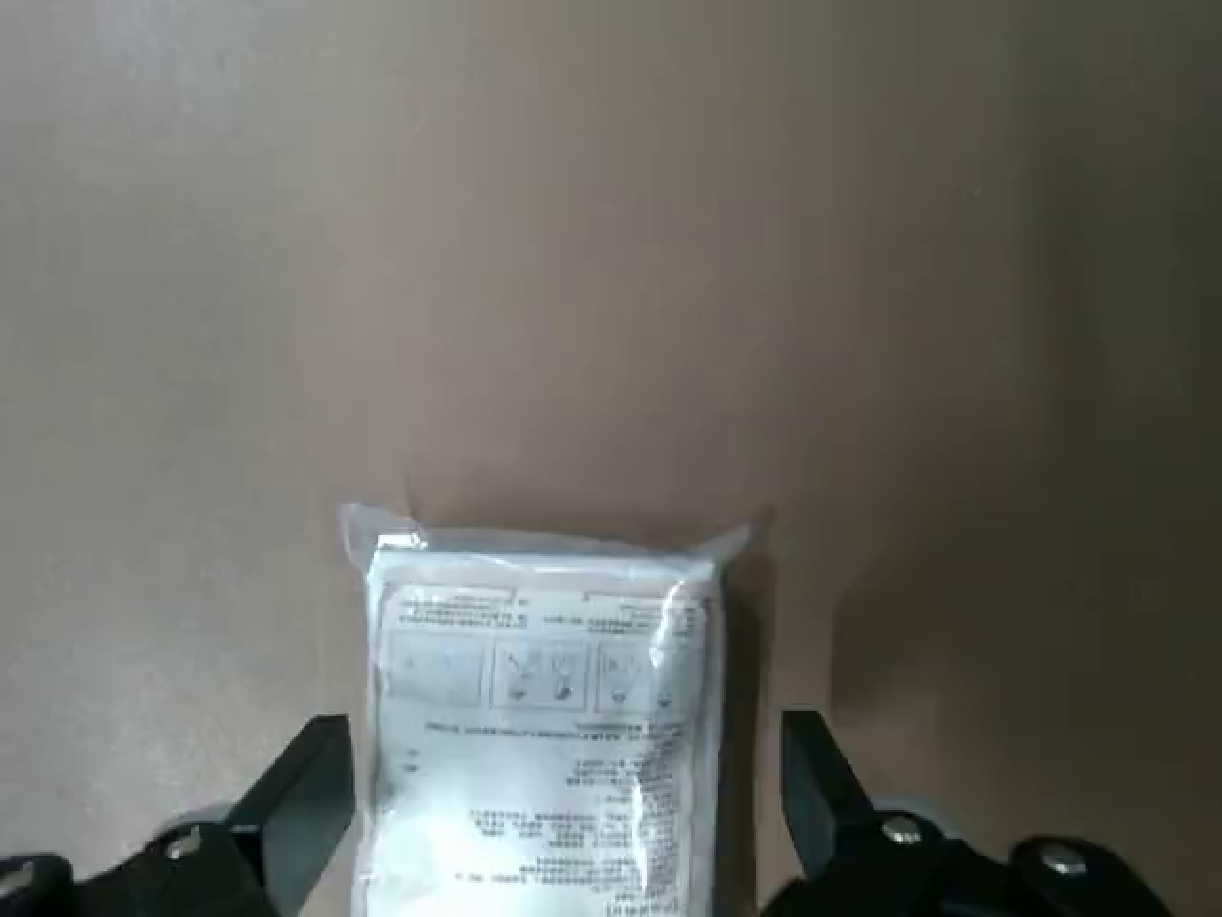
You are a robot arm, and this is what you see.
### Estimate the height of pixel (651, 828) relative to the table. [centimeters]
1.9cm.

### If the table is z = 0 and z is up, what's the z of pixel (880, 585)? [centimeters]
0.0cm.

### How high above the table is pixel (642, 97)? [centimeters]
0.0cm.

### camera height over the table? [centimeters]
16.8cm.

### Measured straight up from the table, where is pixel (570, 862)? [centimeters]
2.2cm.

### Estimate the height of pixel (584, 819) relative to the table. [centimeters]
2.1cm.

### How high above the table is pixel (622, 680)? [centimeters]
1.9cm.

